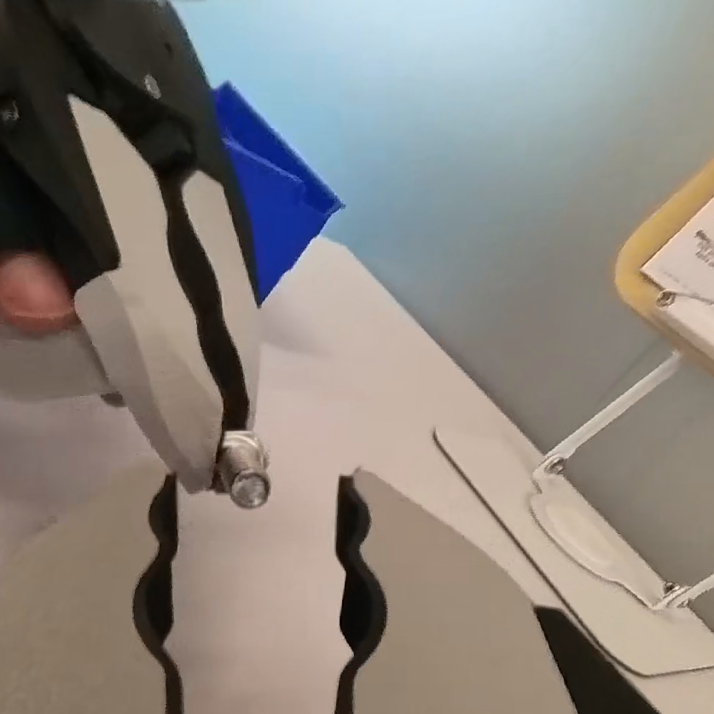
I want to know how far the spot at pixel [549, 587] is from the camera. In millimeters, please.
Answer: Roughly 427 mm from the viewpoint.
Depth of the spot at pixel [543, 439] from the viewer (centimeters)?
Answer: About 67.7 cm from the camera.
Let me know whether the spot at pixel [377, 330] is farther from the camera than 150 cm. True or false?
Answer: False
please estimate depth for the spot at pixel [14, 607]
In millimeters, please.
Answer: Looks like 77 mm.
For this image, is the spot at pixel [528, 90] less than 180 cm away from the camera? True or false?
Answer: True
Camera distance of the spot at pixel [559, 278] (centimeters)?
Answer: About 70.8 cm from the camera.
